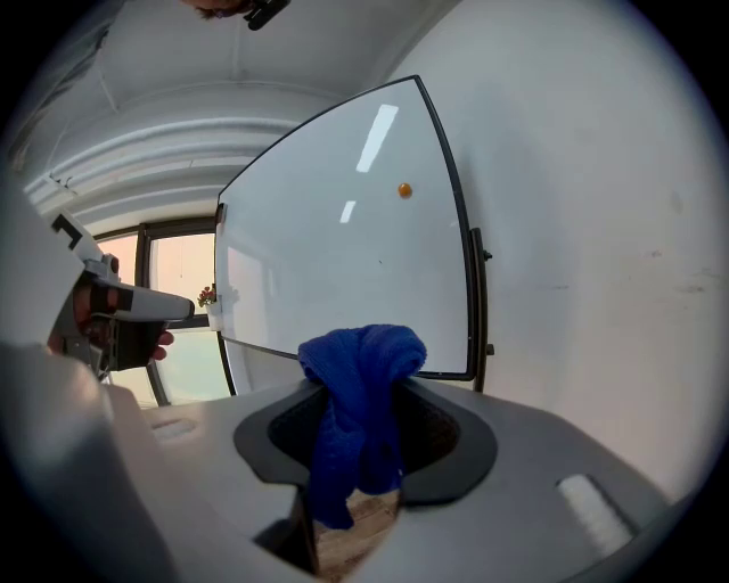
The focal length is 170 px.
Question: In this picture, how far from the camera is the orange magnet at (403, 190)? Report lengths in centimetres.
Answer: 37.5 cm

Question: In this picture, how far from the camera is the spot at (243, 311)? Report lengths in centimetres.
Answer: 68.4 cm

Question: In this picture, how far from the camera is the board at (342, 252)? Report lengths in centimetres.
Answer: 45.1 cm

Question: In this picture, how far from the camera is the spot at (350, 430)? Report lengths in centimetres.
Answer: 8.6 cm

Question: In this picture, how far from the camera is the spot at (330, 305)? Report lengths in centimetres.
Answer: 47.5 cm

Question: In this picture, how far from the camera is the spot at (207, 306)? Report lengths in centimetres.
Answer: 76.6 cm

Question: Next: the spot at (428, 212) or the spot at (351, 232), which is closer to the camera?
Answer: the spot at (428, 212)

